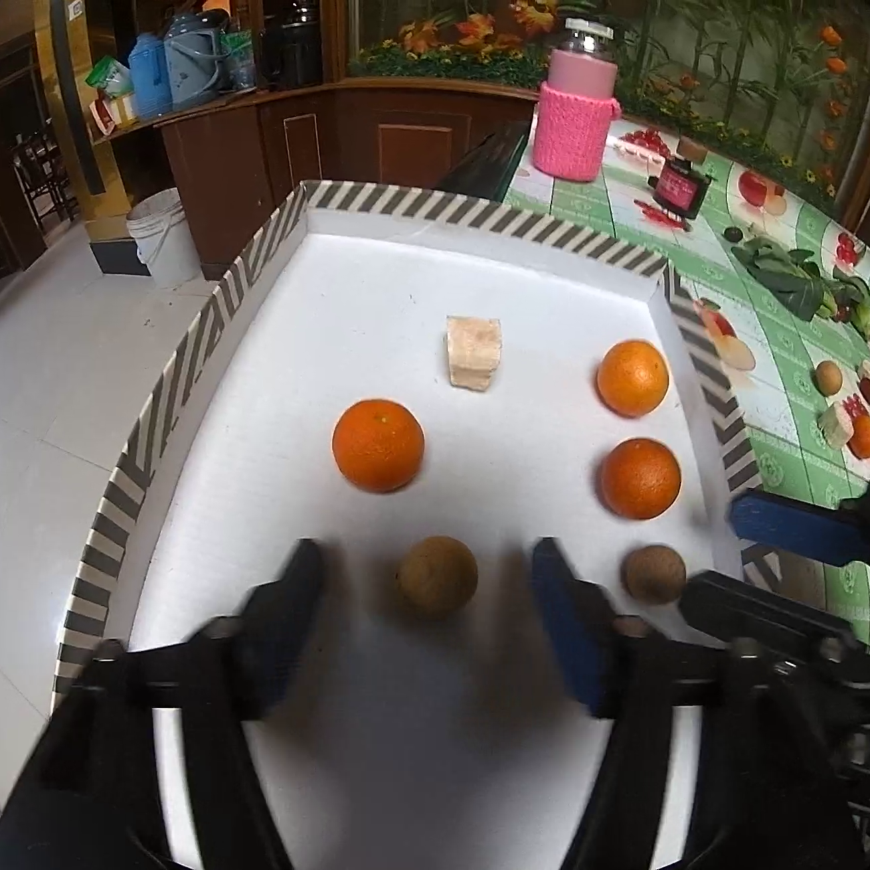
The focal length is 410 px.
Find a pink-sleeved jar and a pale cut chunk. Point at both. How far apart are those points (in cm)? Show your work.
Pink-sleeved jar: at (573, 114), depth ≈ 28.7 cm
Pale cut chunk: at (474, 352), depth ≈ 15.3 cm
Gap across the image ≈ 30.4 cm
Depth gap = 28.7 − 15.3 = 13.4 cm
Total distance = √(gap across the image² + depth gap²) = √(30.4² + 13.4²) = 33.2 cm
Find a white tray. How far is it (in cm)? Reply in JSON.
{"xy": [286, 221], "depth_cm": 18.4}
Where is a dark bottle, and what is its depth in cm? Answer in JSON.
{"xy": [679, 183], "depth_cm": 31.4}
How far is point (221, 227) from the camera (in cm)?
121.1
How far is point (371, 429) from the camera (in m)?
0.13
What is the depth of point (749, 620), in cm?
7.2
